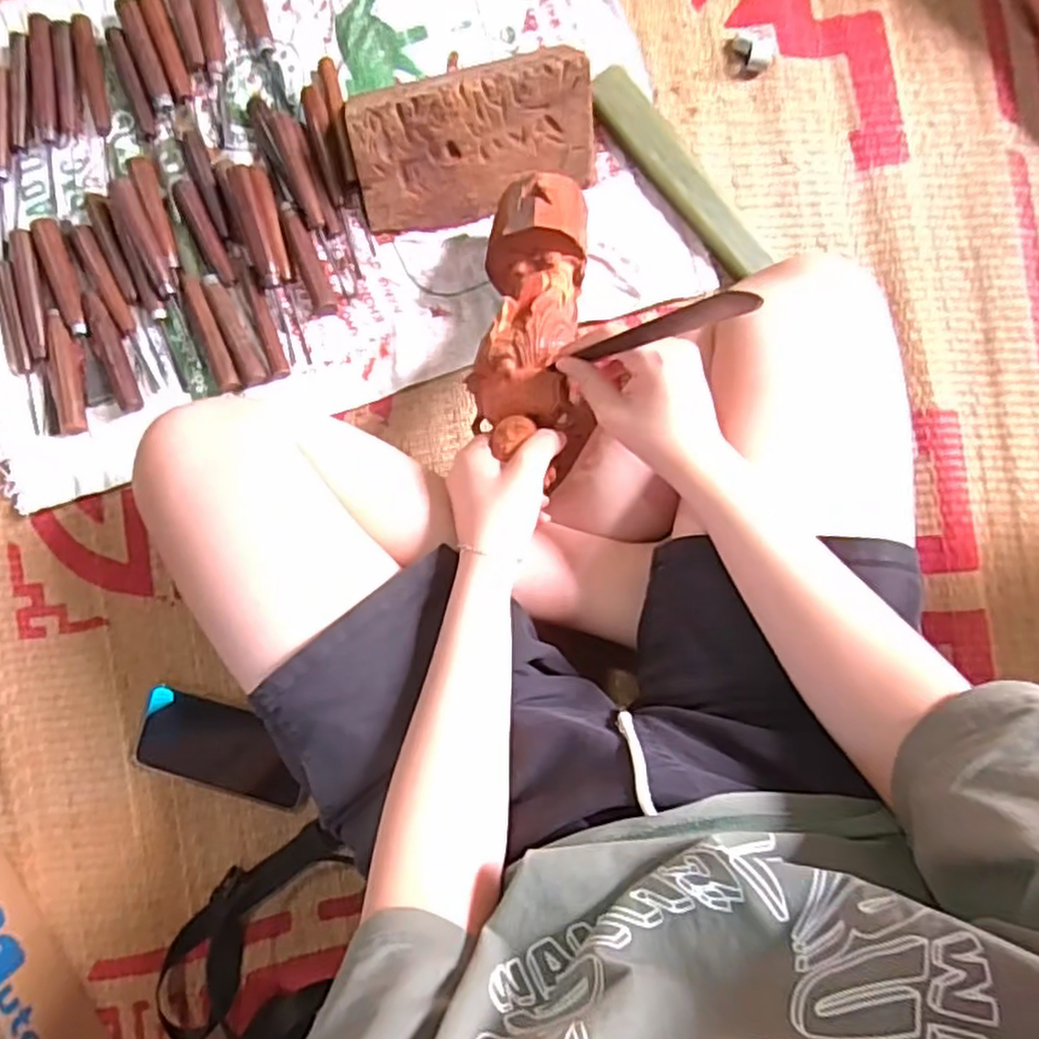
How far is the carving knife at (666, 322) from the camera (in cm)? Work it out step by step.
Opposite edges: (572, 357), (757, 294)
Real size parallel to the image plane ≈ 11.1 cm
Size in pixels = √((757 - 572)² + (357 - 294)²) = 195 px
Focal length ≈ 710 px
Distance = focal length × real size / size in pixels = 710 × 11.1 / 195 = 40.4 cm
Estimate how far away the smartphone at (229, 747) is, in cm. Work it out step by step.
Opposite edges: (138, 738), (301, 790)
Real size parallel to the image plane ≈ 15.6 cm
Size in pixels = √((301 - 138)² + (790 - 738)²) = 171 px
Distance = focal length × real size / size in pixels = 710 × 15.6 / 171 = 64.8 cm
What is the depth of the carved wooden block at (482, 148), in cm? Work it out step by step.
Opposite edges: (355, 173), (592, 112)
Real size parallel to the image plane ≈ 21.1 cm
Size in pixels = √((592 - 355)² + (173 - 112)²) = 245 px
Distance = focal length × real size / size in pixels = 710 × 21.1 / 245 = 61.1 cm
